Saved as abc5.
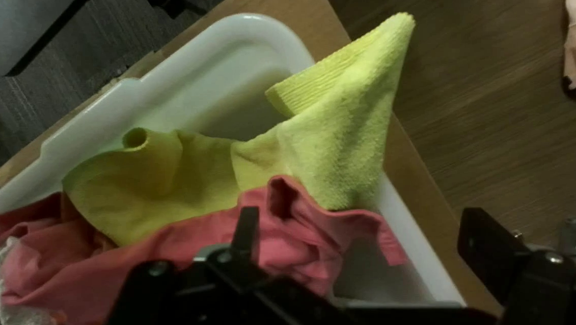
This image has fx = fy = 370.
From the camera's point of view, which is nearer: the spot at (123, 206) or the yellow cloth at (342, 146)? the yellow cloth at (342, 146)
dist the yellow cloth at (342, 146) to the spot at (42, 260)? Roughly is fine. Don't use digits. two hundred six millimetres
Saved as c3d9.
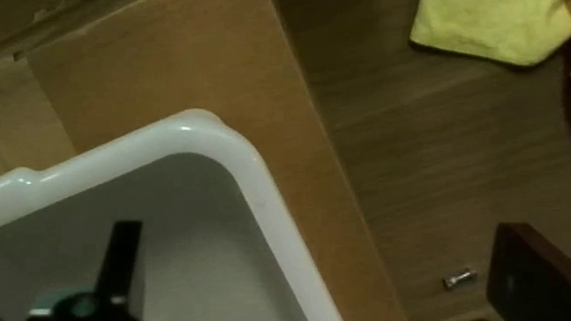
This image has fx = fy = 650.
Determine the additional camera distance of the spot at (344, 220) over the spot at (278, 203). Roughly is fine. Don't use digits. one hundred fourteen millimetres
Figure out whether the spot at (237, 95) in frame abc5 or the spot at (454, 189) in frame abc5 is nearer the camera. the spot at (237, 95) in frame abc5
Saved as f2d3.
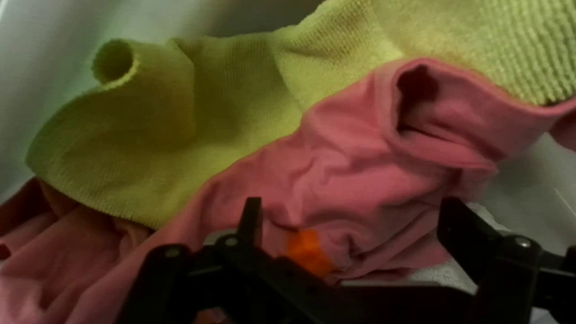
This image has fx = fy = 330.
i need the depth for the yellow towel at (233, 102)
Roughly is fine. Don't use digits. one hundred eighty-five millimetres
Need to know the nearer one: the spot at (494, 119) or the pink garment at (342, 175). the spot at (494, 119)
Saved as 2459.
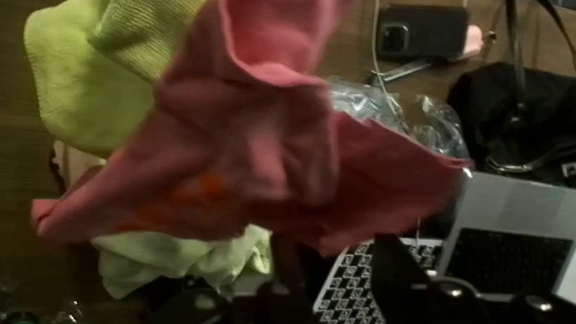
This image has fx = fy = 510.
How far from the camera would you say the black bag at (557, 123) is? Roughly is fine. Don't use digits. eight hundred ninety-one millimetres
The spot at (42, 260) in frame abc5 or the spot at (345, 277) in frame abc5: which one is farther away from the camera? the spot at (345, 277) in frame abc5
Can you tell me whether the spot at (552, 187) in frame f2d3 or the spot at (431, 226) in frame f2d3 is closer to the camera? the spot at (431, 226) in frame f2d3
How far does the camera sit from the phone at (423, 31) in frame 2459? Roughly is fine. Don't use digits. seven hundred eighty-four millimetres
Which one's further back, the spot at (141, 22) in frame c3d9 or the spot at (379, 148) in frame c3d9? the spot at (379, 148) in frame c3d9
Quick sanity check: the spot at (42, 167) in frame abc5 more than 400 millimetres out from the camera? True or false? false
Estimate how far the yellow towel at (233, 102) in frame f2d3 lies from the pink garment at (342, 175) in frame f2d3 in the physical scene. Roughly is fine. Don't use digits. seventy-five millimetres
